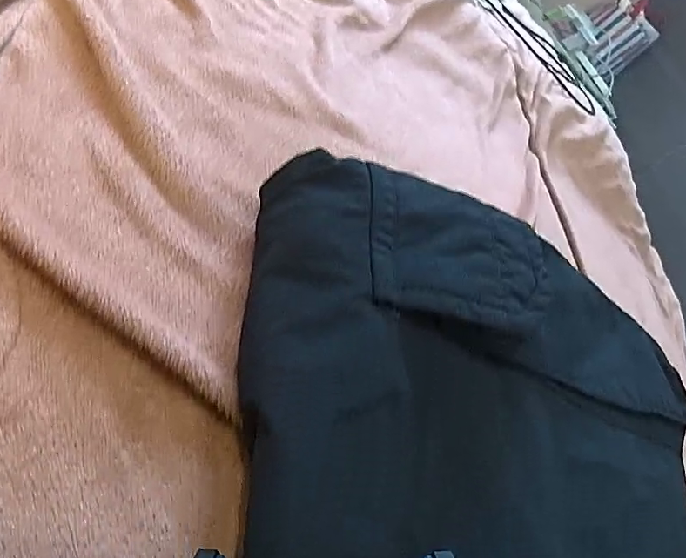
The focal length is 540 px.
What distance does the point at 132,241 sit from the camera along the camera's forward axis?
132mm

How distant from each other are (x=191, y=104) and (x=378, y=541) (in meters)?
0.149

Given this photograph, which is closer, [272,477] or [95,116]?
[272,477]

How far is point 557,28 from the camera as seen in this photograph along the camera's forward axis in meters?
1.302

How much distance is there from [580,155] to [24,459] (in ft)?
1.842

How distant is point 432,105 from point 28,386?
0.934 ft

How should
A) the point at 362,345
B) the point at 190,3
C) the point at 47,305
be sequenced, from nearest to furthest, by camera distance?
the point at 47,305 < the point at 362,345 < the point at 190,3

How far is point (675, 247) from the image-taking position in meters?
1.437

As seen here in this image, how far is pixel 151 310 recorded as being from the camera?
0.409 ft

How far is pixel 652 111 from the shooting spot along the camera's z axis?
1497 millimetres

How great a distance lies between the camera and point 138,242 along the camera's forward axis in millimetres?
133

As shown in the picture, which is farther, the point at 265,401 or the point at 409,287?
the point at 409,287

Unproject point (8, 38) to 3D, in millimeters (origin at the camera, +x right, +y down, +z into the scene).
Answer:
(-101, -85, 136)

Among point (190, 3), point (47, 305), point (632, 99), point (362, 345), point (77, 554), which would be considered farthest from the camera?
point (632, 99)

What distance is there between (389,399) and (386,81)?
0.217 meters

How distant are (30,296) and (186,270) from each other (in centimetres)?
4.3

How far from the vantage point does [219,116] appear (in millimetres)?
181

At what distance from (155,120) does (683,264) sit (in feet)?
5.448

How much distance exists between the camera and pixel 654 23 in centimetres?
143.1

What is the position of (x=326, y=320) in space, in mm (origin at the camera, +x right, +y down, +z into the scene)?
(-4, 11, 137)

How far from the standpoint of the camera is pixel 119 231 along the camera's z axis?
130 millimetres

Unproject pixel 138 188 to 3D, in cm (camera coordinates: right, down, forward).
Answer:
(-5.5, -2.7, 14.0)

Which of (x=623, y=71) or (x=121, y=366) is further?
(x=623, y=71)
